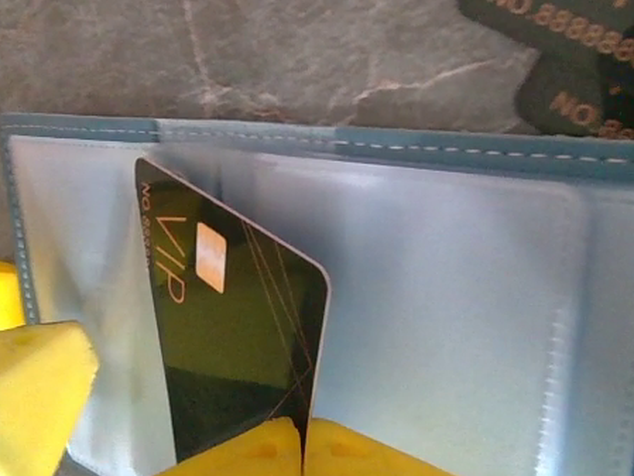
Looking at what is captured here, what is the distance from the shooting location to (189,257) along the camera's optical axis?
0.102m

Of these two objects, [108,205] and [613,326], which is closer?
[613,326]

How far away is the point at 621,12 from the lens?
70 millimetres

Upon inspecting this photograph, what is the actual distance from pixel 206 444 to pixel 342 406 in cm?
3.0

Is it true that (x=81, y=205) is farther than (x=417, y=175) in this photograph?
Yes

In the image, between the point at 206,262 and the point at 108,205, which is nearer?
the point at 206,262

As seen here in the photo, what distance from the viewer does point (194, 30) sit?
0.110 metres

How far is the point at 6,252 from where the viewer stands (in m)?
0.167

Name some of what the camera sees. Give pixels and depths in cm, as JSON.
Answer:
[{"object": "black credit card", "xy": [232, 332], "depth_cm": 9.9}]

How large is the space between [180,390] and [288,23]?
0.250 feet

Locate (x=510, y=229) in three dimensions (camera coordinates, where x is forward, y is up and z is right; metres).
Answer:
(0.084, 0.001, 0.029)

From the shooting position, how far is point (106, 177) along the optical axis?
132mm

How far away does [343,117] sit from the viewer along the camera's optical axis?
3.78 inches

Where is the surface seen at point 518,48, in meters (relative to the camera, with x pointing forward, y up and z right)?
(0.079, 0.027, 0.029)

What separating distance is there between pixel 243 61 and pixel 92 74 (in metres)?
0.046

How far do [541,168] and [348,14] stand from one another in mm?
40

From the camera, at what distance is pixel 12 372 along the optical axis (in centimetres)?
10.8

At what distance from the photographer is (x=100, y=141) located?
0.132 metres
